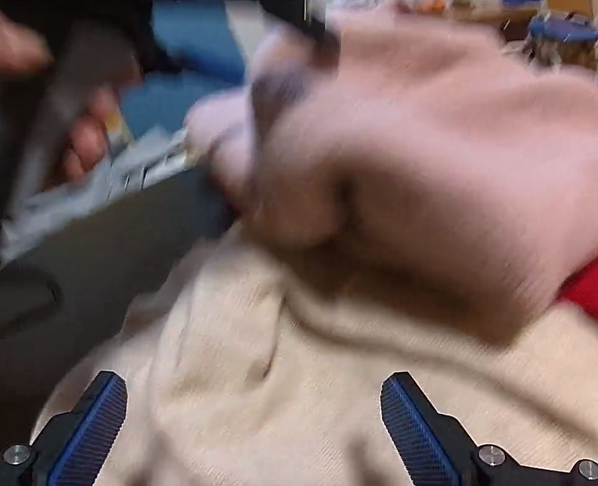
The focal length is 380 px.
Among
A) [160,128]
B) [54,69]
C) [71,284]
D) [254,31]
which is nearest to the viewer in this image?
[54,69]

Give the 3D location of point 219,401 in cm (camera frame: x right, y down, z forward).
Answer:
(-3.7, 7.6, 16.9)

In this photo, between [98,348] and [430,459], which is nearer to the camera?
[430,459]

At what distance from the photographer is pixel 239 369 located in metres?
0.176

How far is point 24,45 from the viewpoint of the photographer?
0.295 ft

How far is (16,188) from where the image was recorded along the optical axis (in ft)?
0.331

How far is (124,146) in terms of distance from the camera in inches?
35.72

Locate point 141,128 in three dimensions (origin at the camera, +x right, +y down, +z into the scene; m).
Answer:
(-0.406, -0.310, 0.919)

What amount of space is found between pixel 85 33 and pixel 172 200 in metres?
0.350

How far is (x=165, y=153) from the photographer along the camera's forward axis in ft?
2.590

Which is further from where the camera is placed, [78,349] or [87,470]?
[78,349]

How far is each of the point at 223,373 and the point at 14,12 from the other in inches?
7.16

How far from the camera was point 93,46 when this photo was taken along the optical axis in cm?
11.6

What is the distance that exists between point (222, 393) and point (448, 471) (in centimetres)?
12.6

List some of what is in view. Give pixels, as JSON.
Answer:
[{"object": "cream garment", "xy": [316, 443]}, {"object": "pink sweater", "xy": [440, 157]}]

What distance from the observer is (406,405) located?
0.319 ft

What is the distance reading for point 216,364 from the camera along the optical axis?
0.584 feet

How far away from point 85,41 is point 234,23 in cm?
122.8
